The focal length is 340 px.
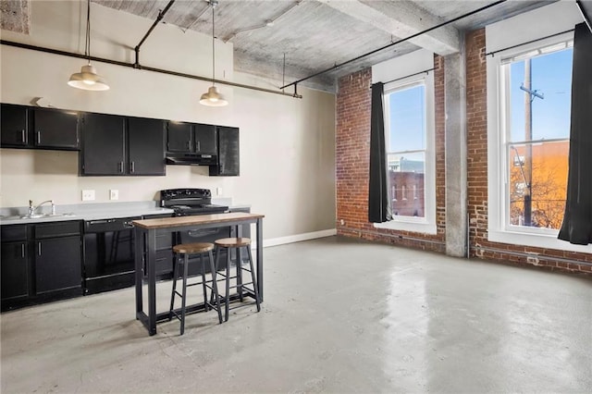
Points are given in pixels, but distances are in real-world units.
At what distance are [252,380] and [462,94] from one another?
17.6 feet

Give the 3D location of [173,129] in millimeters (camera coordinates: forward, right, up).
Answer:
(4891, -1787, 991)

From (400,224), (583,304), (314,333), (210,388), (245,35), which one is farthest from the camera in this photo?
(400,224)

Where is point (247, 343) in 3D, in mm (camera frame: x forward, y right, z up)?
(2721, -394, -1189)

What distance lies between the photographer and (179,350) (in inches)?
103

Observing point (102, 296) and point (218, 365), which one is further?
point (102, 296)

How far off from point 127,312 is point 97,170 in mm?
1883

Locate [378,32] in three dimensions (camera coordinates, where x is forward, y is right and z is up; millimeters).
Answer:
(5535, 1366, 2709)

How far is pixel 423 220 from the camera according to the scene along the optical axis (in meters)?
6.30

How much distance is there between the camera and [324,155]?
7.77 m

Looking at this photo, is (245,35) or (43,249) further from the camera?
(245,35)

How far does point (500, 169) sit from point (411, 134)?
1794mm

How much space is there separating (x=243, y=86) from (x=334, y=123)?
8.97ft

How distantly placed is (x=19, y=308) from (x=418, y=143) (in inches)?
251

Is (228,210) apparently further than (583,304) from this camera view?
Yes

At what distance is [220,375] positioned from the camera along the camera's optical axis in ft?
7.49

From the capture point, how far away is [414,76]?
20.5 feet

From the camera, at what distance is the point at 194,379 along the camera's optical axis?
223 cm

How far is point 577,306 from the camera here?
11.2 feet

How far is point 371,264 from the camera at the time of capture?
520 centimetres

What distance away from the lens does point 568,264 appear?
4613 millimetres

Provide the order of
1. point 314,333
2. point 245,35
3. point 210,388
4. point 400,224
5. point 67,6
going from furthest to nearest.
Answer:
point 400,224 → point 245,35 → point 67,6 → point 314,333 → point 210,388

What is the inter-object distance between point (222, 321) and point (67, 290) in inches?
78.8
